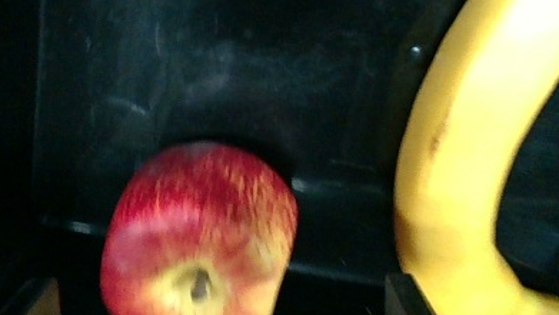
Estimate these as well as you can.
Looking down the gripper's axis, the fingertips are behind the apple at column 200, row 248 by 0.016 m.
